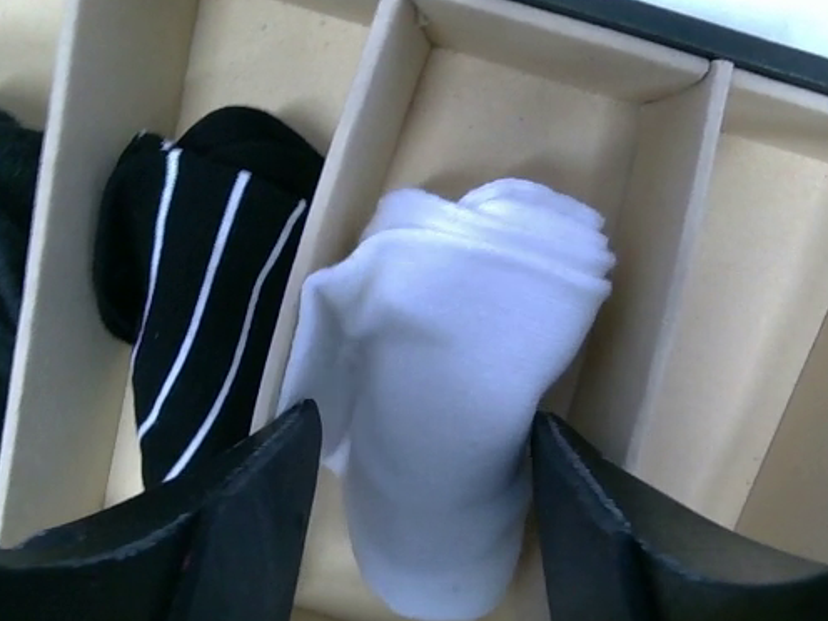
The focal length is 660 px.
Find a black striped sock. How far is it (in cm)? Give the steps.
Position in the image: (211, 309)
Edges: (139, 443), (232, 107)
Size in the image = √((232 − 139)² + (443 − 107)²) = 349 px
Physical size ≈ 7.9 cm
Distance = focal length × physical size ÷ size in the image = 660 × 7.9 ÷ 349 = 14.9 cm
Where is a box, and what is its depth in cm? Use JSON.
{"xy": [678, 276], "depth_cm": 11.5}
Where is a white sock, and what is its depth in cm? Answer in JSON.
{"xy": [453, 326], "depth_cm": 12.2}
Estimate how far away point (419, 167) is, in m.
0.162
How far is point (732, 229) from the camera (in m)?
0.160
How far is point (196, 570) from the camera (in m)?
0.081
